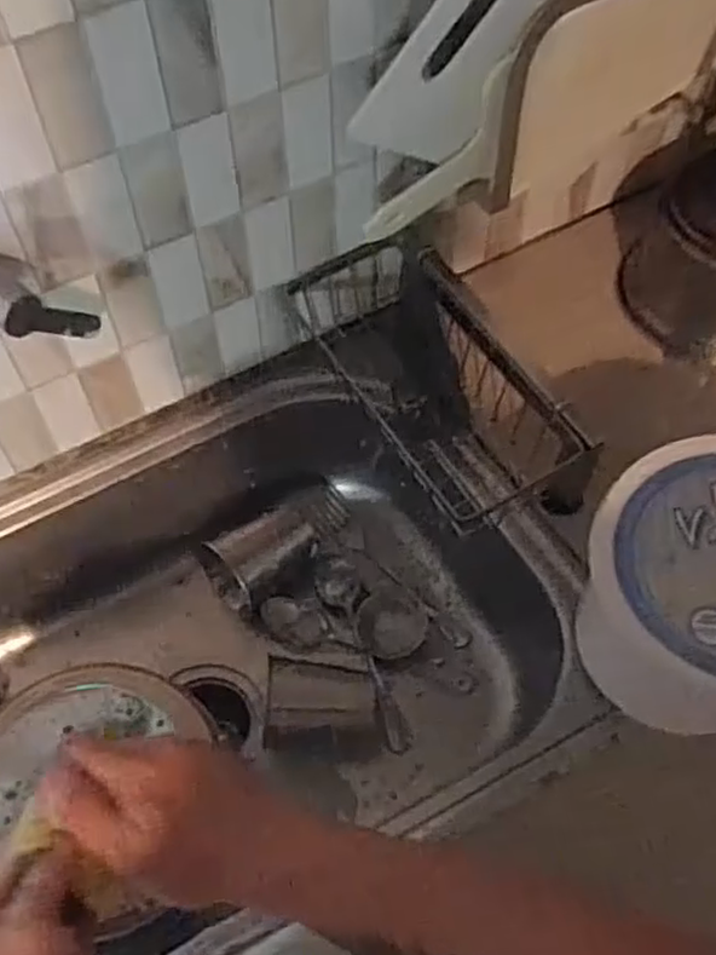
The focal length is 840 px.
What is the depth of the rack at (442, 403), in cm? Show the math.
Edge pixels: (337, 256), (556, 515)
True span ≈ 26.5 cm
Span in the image = √((556 - 337)² + (515 - 256)²) = 339 px
Depth = focal length × true span / span in the image = 840 × 26.5 / 339 = 65.7 cm
